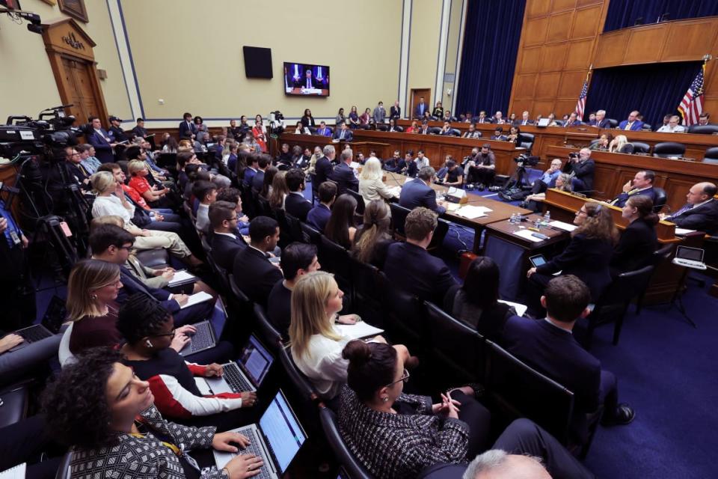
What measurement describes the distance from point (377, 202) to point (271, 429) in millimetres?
1749

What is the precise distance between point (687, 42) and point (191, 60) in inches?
503

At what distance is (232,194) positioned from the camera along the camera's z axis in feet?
10.9

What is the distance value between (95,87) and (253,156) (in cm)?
474

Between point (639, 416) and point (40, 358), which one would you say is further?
point (639, 416)

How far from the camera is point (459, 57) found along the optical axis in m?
13.5

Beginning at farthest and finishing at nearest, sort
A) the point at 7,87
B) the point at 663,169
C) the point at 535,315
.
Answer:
1. the point at 663,169
2. the point at 7,87
3. the point at 535,315

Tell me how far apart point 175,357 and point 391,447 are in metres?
0.98

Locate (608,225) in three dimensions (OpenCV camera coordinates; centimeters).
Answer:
(188, -10, 255)

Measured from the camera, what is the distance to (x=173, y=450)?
1170 mm

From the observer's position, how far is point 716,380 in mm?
2447

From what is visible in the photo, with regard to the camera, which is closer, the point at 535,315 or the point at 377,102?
the point at 535,315

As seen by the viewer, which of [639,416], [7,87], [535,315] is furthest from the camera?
[7,87]

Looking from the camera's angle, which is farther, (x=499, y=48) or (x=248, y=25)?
(x=499, y=48)

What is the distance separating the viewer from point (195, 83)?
399 inches

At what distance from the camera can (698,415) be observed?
2.18 metres

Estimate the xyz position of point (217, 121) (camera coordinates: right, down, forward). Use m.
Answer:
(-4.48, -3.72, 10.72)

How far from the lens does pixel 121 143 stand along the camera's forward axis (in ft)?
22.0

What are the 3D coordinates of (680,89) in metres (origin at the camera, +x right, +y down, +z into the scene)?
(8.29, -3.86, 8.73)

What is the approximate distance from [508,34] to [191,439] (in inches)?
574

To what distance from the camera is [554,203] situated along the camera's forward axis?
4.36 meters

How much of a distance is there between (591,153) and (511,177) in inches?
77.9

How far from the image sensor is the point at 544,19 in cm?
1059
